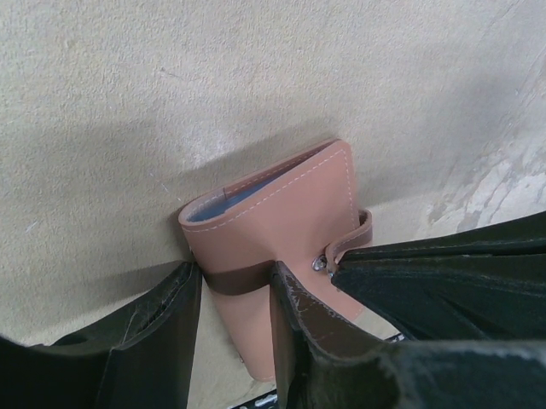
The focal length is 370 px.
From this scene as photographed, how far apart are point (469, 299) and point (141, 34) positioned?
5.22 inches

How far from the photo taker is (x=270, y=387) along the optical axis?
22.0 cm

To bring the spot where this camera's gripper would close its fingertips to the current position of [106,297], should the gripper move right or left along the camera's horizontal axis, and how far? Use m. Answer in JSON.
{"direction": "left", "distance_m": 0.048}

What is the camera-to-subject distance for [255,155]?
0.144 metres

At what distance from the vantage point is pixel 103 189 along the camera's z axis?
0.387 ft

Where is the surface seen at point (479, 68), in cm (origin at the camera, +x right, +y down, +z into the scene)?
(10.6, -7.0, 19.4)

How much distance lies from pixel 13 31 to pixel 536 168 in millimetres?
323

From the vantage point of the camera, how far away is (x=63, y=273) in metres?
0.123

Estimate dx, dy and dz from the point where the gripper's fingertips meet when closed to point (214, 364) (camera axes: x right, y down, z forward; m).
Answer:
(-0.015, 0.056, 0.038)

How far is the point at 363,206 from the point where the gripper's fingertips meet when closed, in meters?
0.081

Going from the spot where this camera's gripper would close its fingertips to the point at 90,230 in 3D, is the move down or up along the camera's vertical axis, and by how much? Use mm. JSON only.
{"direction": "up", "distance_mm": 18}

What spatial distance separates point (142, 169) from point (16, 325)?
0.230ft

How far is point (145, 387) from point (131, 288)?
0.256 ft

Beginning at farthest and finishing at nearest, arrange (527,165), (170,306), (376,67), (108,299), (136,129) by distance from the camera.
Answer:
1. (527,165)
2. (376,67)
3. (108,299)
4. (136,129)
5. (170,306)

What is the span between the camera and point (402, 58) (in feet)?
0.534

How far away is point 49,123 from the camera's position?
10.2 cm

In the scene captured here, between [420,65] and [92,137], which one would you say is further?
[420,65]

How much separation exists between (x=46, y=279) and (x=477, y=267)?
0.143m

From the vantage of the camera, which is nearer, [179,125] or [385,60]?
[179,125]

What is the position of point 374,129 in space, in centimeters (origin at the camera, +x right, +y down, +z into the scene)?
(4.7, -3.5, 17.3)

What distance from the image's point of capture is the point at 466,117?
0.206m

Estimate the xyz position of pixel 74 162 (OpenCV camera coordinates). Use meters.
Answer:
(-0.061, -0.013, 0.110)

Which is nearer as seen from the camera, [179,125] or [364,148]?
[179,125]

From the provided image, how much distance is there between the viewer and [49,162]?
0.347 ft

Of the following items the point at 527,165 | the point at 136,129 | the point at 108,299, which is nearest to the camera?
the point at 136,129

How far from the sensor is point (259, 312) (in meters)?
0.157
